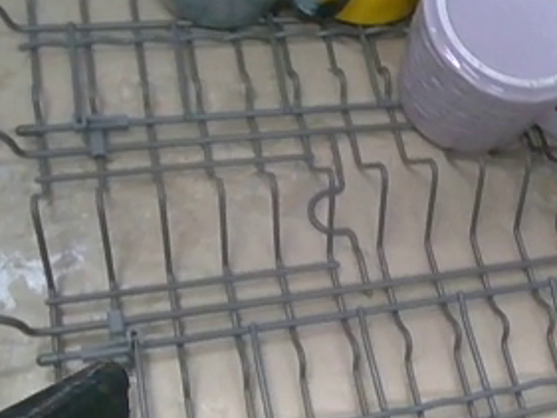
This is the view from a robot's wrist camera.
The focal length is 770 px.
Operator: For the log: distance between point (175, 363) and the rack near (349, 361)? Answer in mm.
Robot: ~90mm
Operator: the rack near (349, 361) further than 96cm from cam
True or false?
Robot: False
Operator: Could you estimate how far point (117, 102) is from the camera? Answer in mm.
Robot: ~464mm
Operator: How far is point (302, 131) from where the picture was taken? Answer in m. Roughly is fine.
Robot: ~0.46m
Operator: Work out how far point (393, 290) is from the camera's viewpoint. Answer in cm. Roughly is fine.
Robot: ~43cm
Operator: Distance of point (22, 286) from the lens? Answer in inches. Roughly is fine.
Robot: ~16in
